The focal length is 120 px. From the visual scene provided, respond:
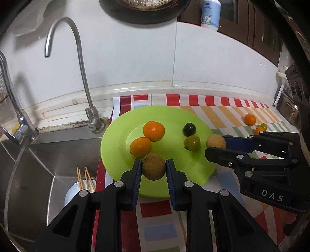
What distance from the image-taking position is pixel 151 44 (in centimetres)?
25.1

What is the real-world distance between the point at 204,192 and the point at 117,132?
20.1cm

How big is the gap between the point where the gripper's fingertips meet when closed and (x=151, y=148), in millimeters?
72

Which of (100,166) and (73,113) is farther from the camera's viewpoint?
(73,113)

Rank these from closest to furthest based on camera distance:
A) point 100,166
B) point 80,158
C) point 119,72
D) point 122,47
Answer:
1. point 100,166
2. point 80,158
3. point 122,47
4. point 119,72

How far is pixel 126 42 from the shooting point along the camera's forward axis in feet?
0.777

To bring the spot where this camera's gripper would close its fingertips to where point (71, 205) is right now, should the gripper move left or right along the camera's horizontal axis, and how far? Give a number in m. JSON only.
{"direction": "left", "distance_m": 0.051}

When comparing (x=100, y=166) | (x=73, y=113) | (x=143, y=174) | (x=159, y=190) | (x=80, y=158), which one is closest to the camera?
(x=143, y=174)

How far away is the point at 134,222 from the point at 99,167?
0.368 feet

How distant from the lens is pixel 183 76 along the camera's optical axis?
0.329 metres

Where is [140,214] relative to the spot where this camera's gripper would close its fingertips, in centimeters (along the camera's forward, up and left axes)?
(0.3, -7.9, 1.8)

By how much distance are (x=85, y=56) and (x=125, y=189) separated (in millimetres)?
334

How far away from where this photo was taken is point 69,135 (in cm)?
26.7

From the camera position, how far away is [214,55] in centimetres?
28.6

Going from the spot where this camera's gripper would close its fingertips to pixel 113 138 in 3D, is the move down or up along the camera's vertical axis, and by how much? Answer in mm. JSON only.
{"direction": "up", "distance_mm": 22}

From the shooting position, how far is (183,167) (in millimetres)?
188

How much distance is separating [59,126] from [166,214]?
14.43 inches

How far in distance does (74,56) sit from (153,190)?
367 mm

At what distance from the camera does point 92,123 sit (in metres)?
0.241

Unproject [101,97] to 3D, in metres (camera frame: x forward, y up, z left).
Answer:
(0.315, 0.101, 0.154)

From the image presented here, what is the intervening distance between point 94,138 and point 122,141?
9.3 centimetres

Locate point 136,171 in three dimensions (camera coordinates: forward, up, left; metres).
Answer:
(0.096, -0.034, 0.015)

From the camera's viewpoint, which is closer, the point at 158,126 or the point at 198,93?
the point at 158,126

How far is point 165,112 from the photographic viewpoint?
0.943 feet

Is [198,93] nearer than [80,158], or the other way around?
[80,158]

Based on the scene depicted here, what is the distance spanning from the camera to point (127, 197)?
0.229 feet

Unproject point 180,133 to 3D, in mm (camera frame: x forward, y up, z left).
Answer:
(249, -3, -56)
